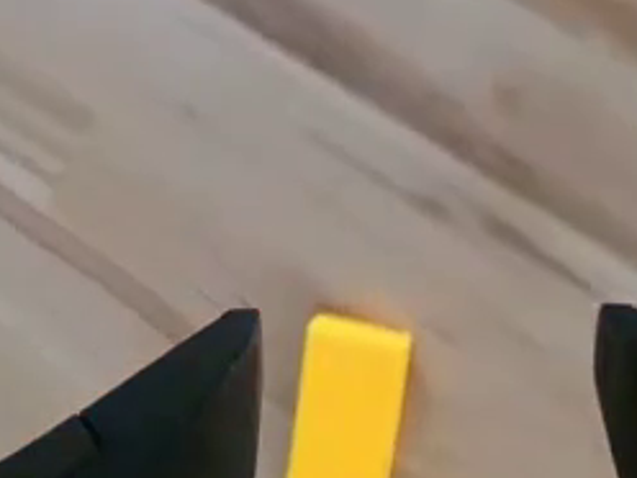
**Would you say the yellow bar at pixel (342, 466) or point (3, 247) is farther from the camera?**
Point (3, 247).

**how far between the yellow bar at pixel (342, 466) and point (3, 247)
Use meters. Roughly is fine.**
0.14 meters.

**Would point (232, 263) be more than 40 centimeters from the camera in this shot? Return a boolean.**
False

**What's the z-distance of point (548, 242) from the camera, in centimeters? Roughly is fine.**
23 centimeters.

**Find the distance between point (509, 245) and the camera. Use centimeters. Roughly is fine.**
23 centimeters.

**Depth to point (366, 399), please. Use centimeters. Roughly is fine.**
24 centimeters.

